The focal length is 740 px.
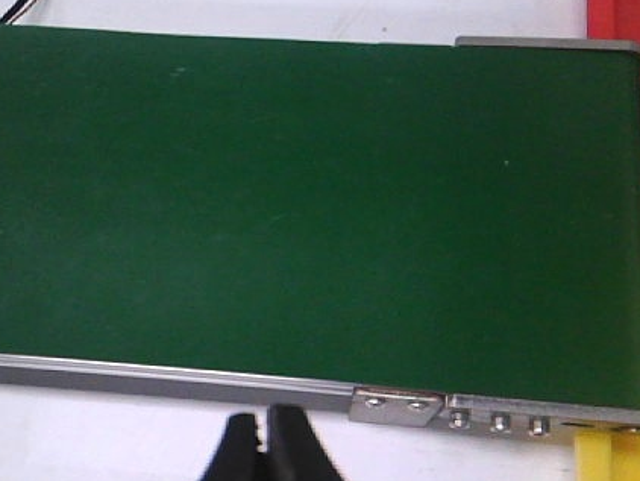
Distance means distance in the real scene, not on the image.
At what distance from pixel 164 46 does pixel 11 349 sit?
5.78 inches

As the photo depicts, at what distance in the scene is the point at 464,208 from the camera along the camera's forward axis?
305 mm

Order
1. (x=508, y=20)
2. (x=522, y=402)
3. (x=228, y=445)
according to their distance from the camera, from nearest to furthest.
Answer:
1. (x=228, y=445)
2. (x=522, y=402)
3. (x=508, y=20)

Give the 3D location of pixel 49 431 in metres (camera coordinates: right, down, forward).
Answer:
(-0.125, 0.088, 0.336)

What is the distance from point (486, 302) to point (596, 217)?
0.057 meters

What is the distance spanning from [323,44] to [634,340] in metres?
0.173

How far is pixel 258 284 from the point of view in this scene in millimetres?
292

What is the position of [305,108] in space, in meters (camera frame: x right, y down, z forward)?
(-0.006, -0.056, 0.321)

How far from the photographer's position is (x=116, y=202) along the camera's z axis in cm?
30.5

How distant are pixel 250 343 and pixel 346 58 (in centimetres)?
13.2

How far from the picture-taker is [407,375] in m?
0.279

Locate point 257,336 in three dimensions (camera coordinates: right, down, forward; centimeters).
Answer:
(-2.4, 3.7, 28.4)

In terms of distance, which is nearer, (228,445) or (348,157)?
(228,445)

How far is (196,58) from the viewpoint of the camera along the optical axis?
329 mm

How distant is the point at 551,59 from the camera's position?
1.078 feet

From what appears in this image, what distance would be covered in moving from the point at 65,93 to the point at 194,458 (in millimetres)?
173

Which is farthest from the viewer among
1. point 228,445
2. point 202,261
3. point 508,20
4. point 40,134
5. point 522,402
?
point 508,20

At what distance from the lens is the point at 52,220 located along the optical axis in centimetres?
30.2

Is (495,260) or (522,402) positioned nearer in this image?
(522,402)

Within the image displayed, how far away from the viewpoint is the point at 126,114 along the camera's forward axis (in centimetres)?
32.0

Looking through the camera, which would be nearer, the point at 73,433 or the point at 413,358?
the point at 413,358

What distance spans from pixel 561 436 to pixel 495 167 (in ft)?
0.390

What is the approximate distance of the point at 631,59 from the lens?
12.97 inches
